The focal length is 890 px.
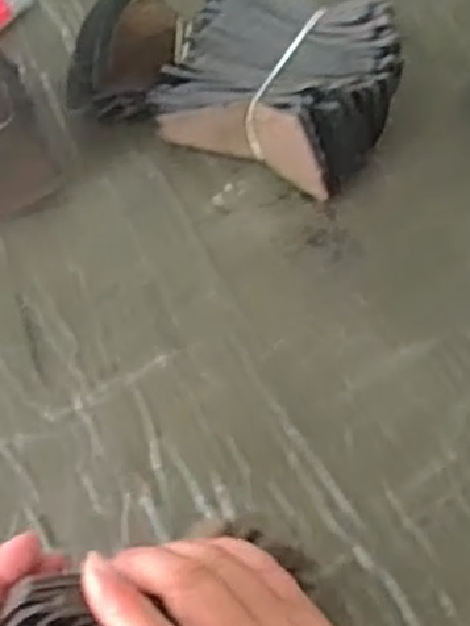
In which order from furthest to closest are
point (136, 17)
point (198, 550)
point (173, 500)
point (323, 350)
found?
point (136, 17)
point (323, 350)
point (173, 500)
point (198, 550)

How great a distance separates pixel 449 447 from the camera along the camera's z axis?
0.51m

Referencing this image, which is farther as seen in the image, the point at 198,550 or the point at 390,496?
the point at 390,496

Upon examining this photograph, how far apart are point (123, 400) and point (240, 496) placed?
0.284ft

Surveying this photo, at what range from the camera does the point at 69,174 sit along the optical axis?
1.922ft

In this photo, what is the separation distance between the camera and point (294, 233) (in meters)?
0.58

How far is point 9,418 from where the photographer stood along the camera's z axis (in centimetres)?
50.3

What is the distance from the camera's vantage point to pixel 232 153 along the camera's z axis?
589mm

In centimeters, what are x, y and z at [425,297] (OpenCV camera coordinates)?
(12.1, -1.0, 56.9)

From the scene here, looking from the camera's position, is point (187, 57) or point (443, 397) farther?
point (187, 57)

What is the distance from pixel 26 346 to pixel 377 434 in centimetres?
21.0

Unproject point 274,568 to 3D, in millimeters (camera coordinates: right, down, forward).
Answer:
(16, 106, 381)

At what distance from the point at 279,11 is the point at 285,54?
0.03 m

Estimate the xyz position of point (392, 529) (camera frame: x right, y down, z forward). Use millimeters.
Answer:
(83, 114, 483)

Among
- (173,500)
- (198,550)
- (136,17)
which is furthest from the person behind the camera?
(136,17)

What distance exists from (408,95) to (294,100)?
149 mm

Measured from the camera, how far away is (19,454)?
49.1 cm

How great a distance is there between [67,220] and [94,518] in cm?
19.6

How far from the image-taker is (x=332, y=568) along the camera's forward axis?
1.538ft

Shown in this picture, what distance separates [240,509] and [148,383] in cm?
9.0

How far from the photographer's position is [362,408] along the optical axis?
1.715 ft

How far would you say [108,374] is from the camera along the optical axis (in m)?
0.52
